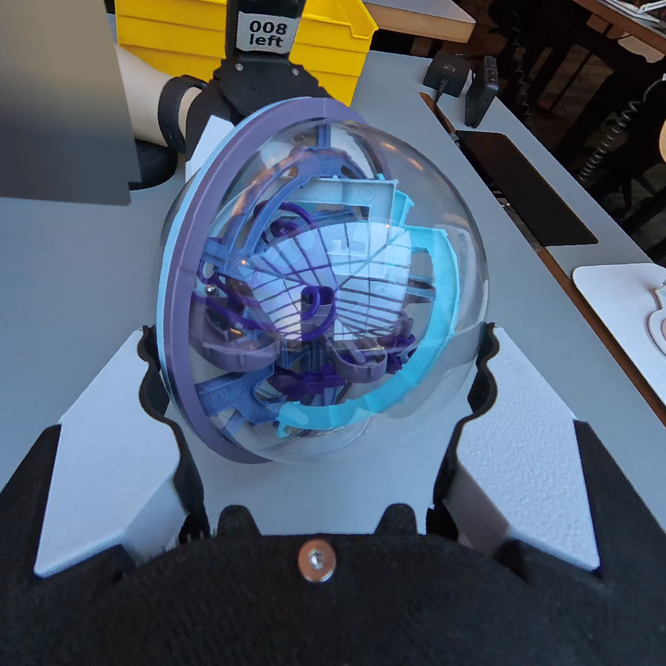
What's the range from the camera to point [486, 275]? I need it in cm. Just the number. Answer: 13.1
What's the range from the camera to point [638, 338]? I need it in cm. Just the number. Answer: 34.2
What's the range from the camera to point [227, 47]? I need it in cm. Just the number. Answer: 22.4
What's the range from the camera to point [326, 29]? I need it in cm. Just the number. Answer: 37.6
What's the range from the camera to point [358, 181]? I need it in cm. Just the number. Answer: 11.7
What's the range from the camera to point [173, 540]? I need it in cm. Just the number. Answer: 6.9
